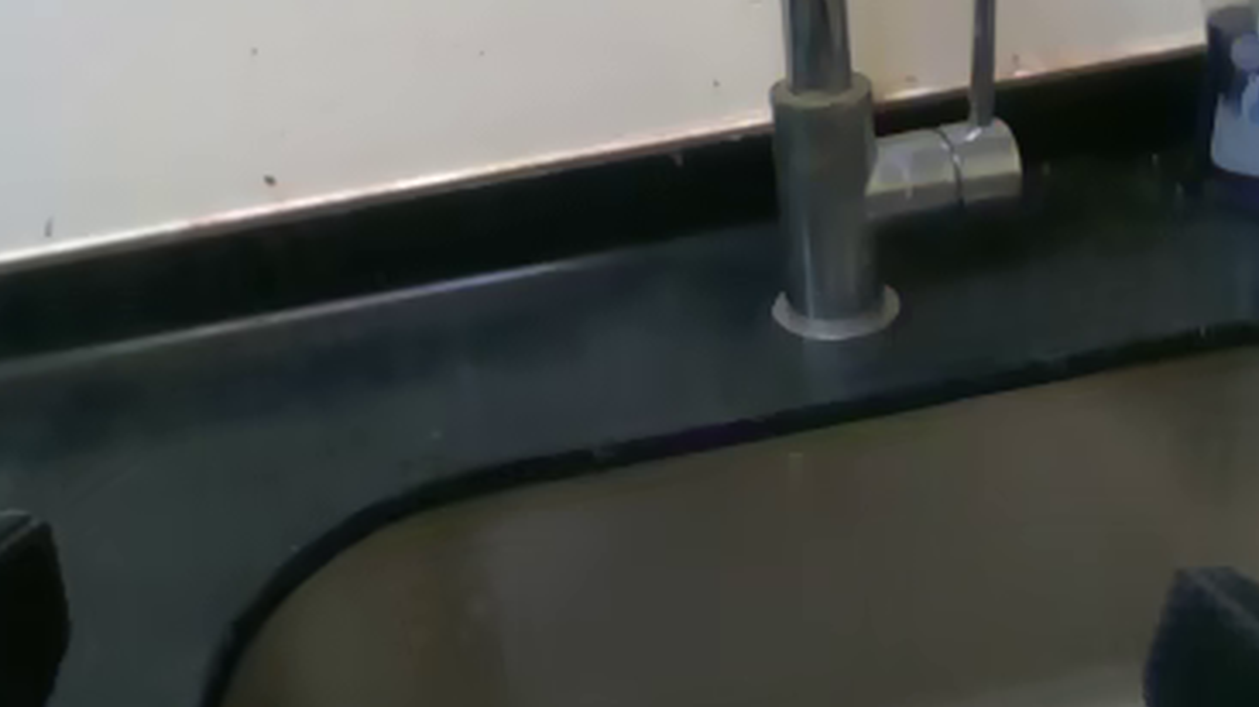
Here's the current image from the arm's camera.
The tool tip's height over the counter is 17 cm.
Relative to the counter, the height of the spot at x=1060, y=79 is 4 cm.
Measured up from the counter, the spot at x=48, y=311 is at 2 cm.
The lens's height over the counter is 25 cm.
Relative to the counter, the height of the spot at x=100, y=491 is 0 cm.
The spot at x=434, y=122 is 7 cm above the counter.
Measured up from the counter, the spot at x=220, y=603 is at 0 cm.
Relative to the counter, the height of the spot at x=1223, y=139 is 2 cm.
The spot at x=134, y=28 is 14 cm above the counter.
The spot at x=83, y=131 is 10 cm above the counter.
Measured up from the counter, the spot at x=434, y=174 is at 5 cm.
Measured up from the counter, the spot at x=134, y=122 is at 10 cm.
